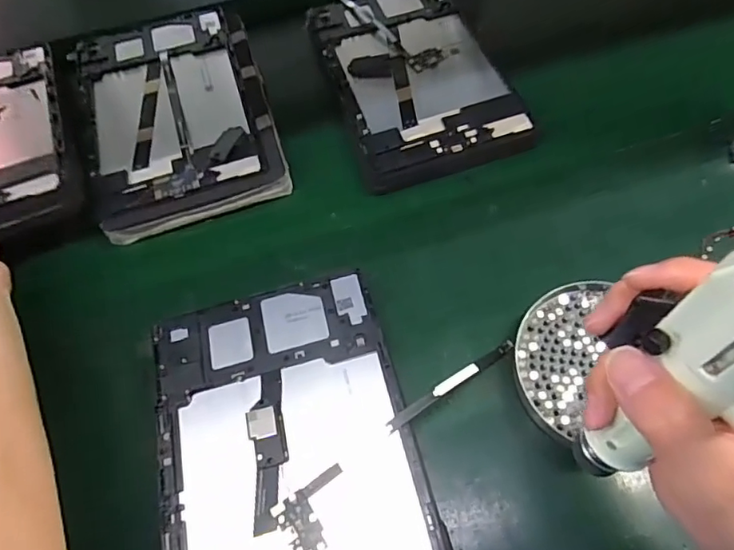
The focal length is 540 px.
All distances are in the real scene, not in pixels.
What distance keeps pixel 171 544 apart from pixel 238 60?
427mm

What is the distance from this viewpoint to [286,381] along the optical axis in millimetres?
353

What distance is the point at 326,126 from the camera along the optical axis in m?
0.505

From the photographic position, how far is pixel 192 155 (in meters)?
0.469

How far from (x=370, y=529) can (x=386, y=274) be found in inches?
6.89

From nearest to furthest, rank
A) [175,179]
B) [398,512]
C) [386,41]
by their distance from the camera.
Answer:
[398,512] < [175,179] < [386,41]

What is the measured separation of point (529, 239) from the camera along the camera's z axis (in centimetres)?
40.4

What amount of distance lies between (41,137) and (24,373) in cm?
21.9

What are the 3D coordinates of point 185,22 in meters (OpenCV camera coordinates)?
(-0.191, -0.268, 0.573)

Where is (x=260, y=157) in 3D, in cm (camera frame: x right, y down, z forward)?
(-9.1, -10.1, 46.5)

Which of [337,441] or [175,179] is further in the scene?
[175,179]

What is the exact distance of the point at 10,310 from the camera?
1.158 ft

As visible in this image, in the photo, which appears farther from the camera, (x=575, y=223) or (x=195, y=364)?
(x=575, y=223)

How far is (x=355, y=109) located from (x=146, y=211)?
0.651 feet

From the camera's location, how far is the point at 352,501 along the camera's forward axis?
31.6cm

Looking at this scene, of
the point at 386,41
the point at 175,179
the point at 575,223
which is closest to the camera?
the point at 575,223

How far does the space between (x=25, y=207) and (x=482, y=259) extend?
340 mm

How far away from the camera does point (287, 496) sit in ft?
1.048

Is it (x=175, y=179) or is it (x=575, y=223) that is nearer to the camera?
(x=575, y=223)

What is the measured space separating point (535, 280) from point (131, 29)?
49.4cm

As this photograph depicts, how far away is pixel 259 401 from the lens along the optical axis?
34.8cm

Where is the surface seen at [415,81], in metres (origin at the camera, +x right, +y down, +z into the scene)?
(0.045, -0.180, 0.492)

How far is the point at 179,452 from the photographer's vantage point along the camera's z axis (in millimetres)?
341
